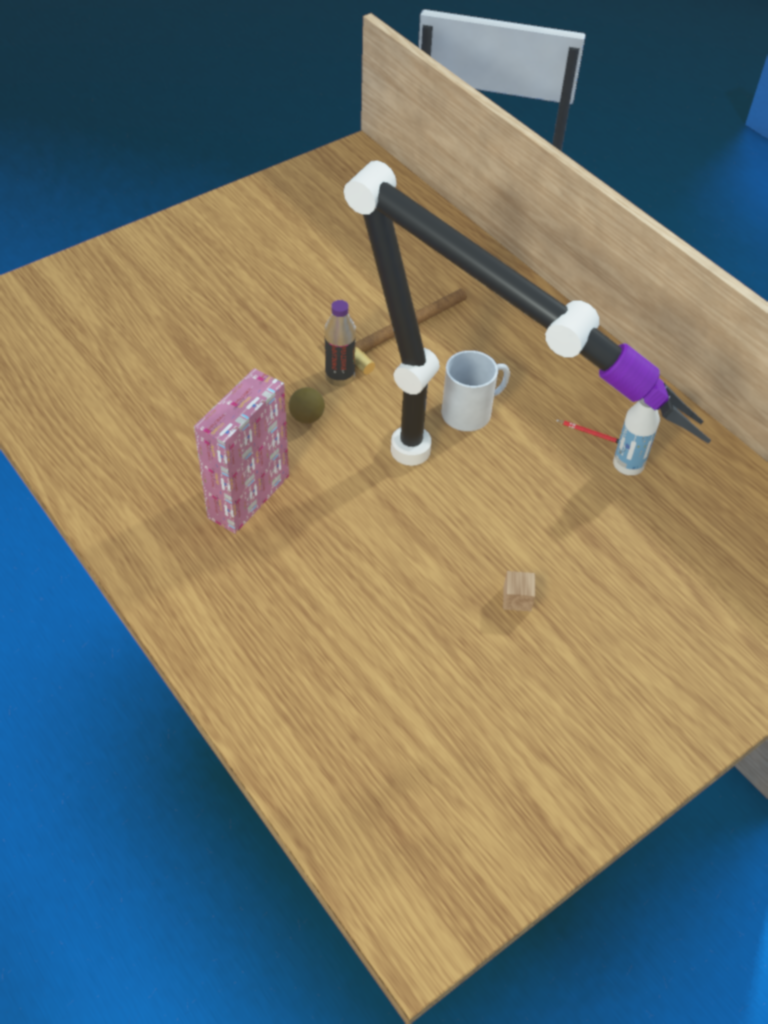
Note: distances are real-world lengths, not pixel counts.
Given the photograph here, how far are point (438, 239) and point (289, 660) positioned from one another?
658 mm

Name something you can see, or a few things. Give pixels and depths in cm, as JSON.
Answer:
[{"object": "mug", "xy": [470, 400], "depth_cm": 195.2}, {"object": "bottle", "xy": [340, 345], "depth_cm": 199.2}]

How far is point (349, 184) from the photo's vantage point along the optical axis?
1.585 m

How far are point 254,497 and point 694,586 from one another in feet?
2.390

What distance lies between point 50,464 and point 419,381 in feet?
2.153

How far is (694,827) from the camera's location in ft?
8.051

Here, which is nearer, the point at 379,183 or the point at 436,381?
the point at 379,183

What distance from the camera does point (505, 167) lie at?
2.221 metres

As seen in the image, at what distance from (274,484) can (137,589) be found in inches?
11.40

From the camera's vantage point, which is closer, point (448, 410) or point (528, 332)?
point (448, 410)

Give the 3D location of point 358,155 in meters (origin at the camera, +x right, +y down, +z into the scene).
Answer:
(-0.057, -0.793, 2.514)

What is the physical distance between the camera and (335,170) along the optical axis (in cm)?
247.7

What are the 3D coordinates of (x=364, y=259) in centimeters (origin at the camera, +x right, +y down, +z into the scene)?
(-4.0, -51.3, 229.5)

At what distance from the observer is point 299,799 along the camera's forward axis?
5.173 ft

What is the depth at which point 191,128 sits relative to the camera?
13.122ft

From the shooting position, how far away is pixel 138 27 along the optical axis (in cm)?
440.4

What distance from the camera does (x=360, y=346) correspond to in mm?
2105
